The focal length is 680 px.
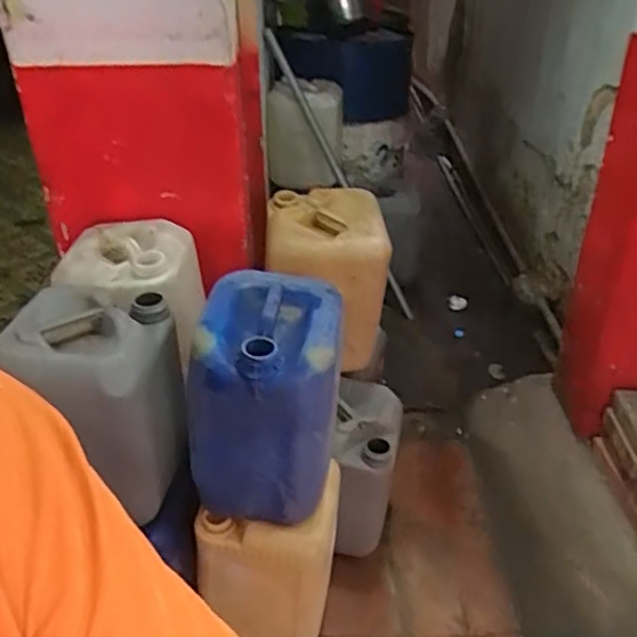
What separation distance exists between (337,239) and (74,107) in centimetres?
71.1

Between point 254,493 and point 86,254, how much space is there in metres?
0.644

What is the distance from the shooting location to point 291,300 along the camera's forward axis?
1.245 metres

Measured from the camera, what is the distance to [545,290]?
2.325 m

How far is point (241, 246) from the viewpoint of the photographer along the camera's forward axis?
168.7cm

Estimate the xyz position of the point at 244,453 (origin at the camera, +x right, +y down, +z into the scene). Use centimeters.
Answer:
(-12.5, 23.0, 115.4)

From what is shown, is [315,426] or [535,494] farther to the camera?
[535,494]

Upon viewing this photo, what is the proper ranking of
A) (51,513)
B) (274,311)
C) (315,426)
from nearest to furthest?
(51,513), (315,426), (274,311)

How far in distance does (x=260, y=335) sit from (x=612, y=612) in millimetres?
1074

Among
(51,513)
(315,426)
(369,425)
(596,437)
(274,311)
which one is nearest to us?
(51,513)

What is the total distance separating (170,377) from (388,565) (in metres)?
0.775

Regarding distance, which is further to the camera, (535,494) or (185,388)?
(535,494)

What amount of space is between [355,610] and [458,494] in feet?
1.496

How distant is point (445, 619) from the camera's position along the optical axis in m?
1.554

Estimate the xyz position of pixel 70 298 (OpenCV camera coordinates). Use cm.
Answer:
(-45.8, -3.7, 125.0)

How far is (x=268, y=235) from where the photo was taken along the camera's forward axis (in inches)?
67.10

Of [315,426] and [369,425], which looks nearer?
[315,426]

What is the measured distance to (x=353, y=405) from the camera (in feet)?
5.176

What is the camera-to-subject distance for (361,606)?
160.6 cm

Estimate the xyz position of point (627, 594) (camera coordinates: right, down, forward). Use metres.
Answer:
(0.702, 0.627, 1.540)

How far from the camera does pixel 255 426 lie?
1.099 m

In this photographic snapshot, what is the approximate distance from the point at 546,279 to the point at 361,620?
4.317 feet

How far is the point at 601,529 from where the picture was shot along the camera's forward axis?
162.3cm
